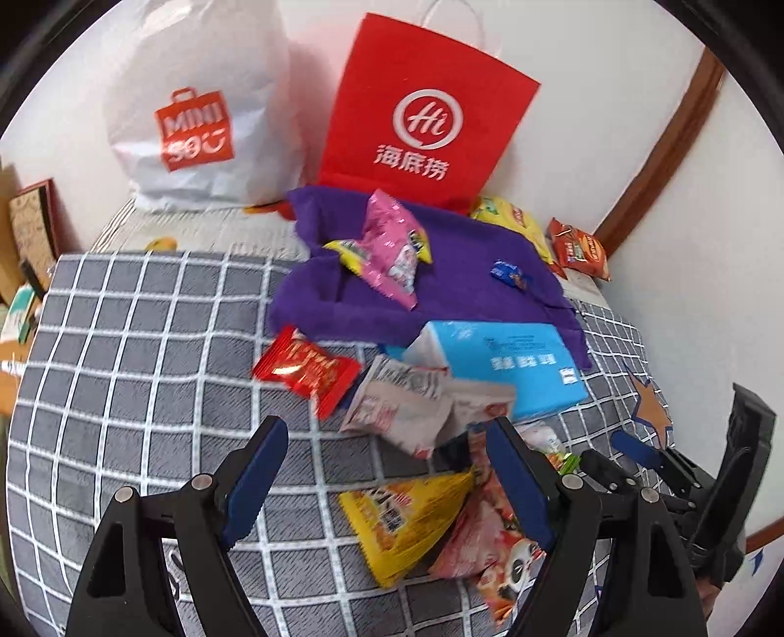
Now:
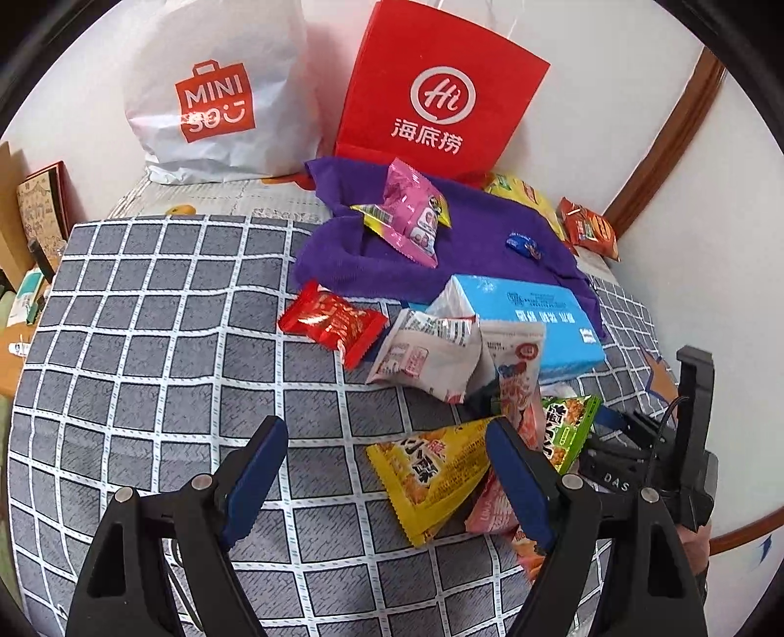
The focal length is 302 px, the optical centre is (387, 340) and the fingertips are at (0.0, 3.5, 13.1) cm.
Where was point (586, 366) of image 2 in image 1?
[566, 405]
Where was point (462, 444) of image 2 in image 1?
[428, 499]
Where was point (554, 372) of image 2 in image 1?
[532, 416]
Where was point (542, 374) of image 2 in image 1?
[519, 420]
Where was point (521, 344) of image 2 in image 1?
[490, 404]
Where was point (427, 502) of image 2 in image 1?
[394, 550]
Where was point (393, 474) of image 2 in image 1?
[363, 521]
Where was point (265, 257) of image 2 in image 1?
[242, 298]
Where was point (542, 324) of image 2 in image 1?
[515, 379]
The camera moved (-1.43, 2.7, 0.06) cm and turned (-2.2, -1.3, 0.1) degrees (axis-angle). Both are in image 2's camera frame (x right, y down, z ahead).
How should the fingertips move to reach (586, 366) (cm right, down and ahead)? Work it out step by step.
Match in image 1: (566, 405)
Lens distortion: too large to triangulate
Estimated depth ≈ 23.2 cm
Right of the camera ≈ 18.2 cm
Down from the camera ≈ 2.4 cm
Offset = (right, down, depth) - fingertips = (18.2, 2.4, 23.2) - (0.0, 3.5, 13.1) = (18.2, -1.1, 10.1) cm
Between the fingers? no
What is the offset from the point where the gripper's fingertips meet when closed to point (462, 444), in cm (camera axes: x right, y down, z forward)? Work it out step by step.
Match in image 1: (428, 499)
Lens distortion: too large to triangulate
Estimated depth ≈ 15.7 cm
Right of the camera ≈ 4.2 cm
Down from the camera ≈ 5.8 cm
Offset = (right, down, depth) - fingertips = (4.2, 5.8, 15.7) - (0.0, 3.5, 13.1) = (4.2, 2.3, 2.6) cm
Between the fingers? no
